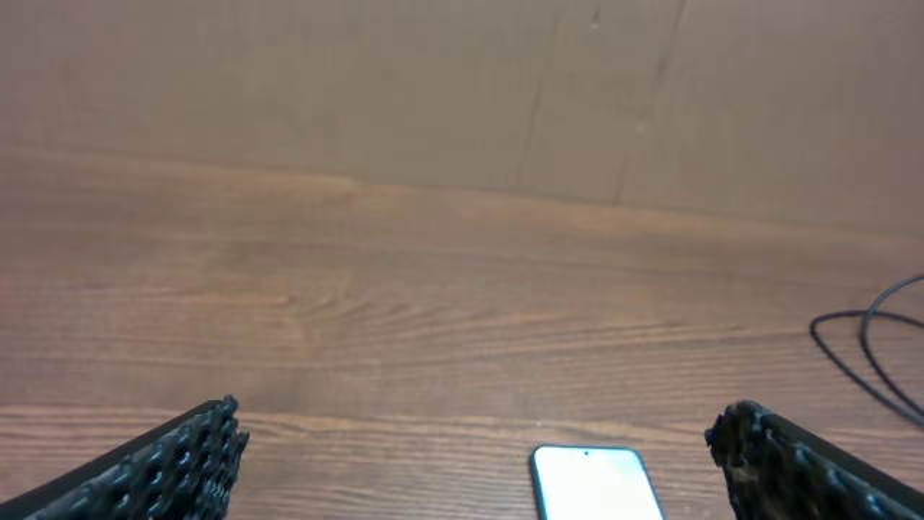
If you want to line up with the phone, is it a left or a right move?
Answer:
right
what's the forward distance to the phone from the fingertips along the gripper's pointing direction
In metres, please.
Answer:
0.138
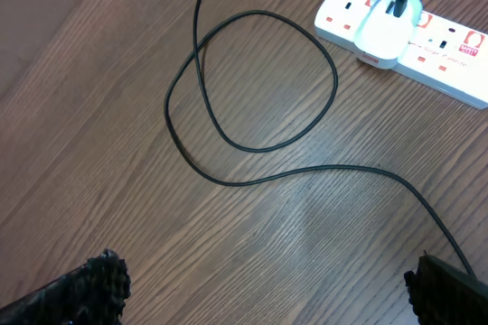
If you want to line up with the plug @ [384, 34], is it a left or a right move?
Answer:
right
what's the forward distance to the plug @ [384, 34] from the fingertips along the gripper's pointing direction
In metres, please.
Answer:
0.242
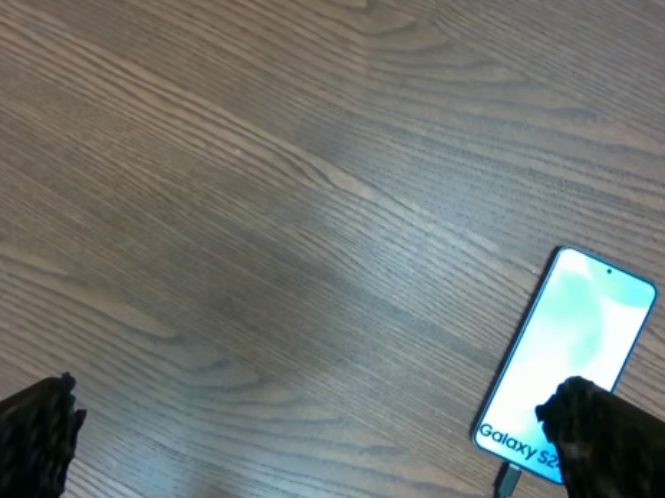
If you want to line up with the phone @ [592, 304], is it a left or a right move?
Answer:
right
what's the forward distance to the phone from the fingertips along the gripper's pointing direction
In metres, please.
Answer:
0.205
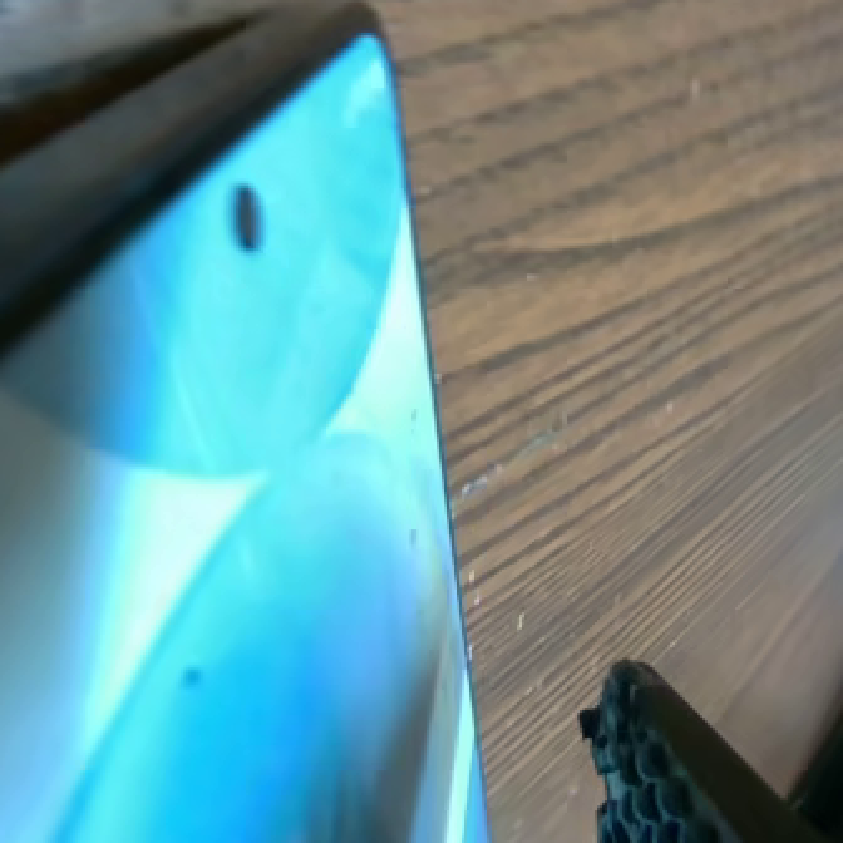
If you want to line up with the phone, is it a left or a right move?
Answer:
left
